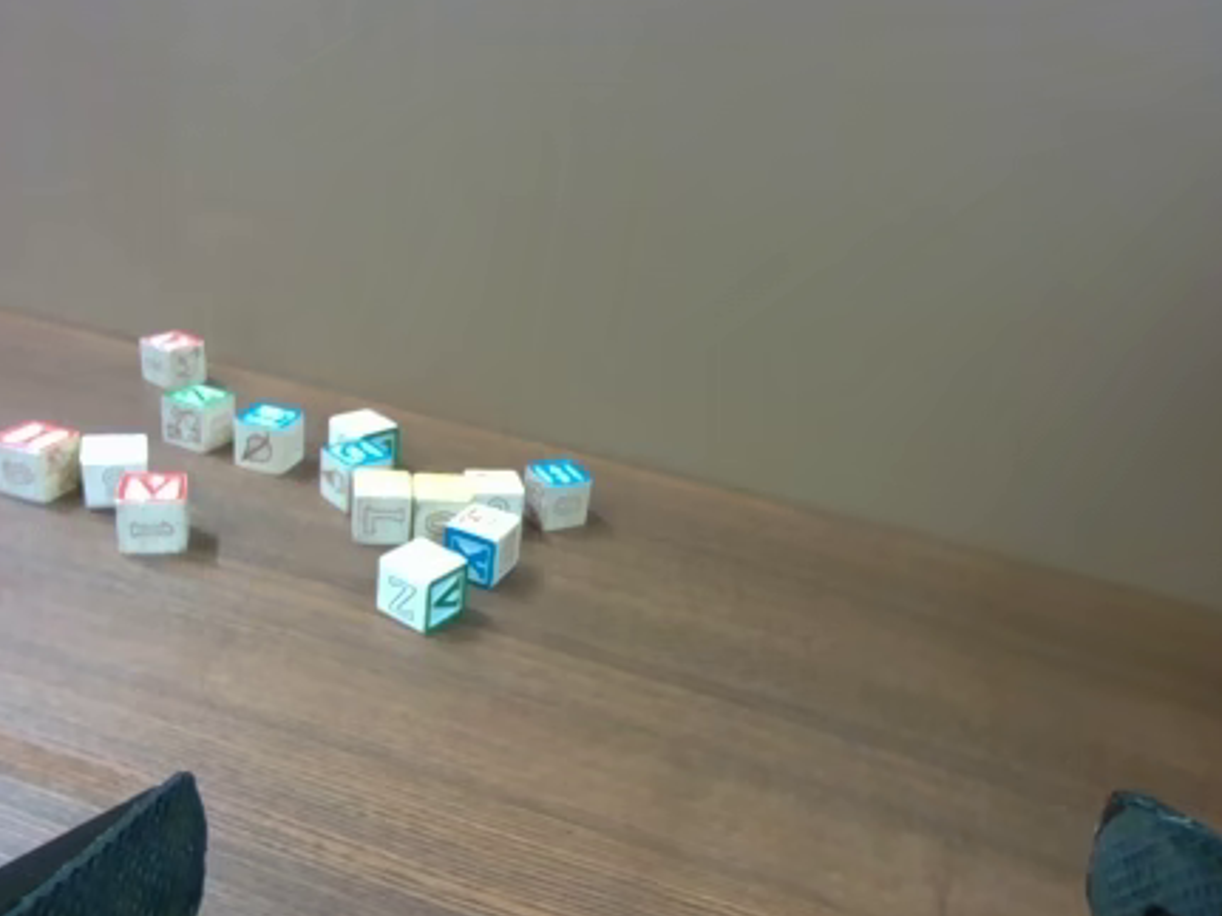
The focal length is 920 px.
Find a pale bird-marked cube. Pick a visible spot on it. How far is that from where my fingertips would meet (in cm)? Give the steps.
Where the fingertips would meet: pixel (647, 834), depth ≈ 9.5 cm
Pale bird-marked cube: pixel (38, 443), depth ≈ 46.9 cm
Forward = object depth - fingertip depth = 46.9 - 9.5 = 37.4 cm
Right of the fingertips ≈ -31.4 cm
Down from the fingertips ≈ -6.2 cm
Total distance = √(forward² + right² + down²) = √(37.4² + (-31.4)² + (-6.2)²) = 49.2 cm
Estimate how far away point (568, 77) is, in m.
0.563
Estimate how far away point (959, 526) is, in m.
0.627
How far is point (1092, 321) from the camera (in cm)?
55.7
